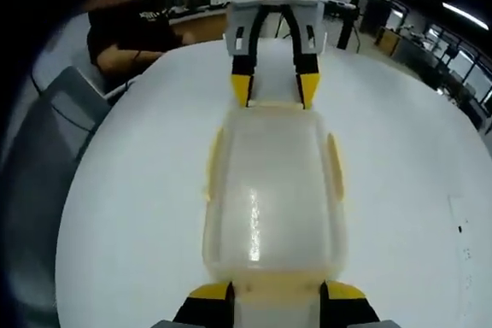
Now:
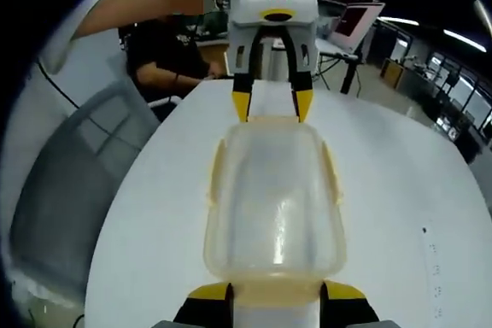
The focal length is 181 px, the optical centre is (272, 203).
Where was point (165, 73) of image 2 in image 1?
[126, 53]
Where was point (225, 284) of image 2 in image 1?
on the gripper
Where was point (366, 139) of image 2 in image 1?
[379, 100]
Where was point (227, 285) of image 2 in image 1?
on the gripper
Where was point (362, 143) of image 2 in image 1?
[375, 104]
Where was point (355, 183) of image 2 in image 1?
[374, 163]
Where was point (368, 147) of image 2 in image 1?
[383, 110]
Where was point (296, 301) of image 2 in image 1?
moved
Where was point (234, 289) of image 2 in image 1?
on the gripper
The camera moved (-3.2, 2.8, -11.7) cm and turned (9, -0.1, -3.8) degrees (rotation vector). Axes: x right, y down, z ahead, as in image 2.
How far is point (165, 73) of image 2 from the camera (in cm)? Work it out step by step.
Match in image 1: (126, 53)
Lens distortion: too large to triangulate
Estimated depth: about 43.0 cm
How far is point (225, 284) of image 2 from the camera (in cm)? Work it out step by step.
Match in image 1: it moves with the camera, so can't triangulate
Estimated depth: about 10.0 cm
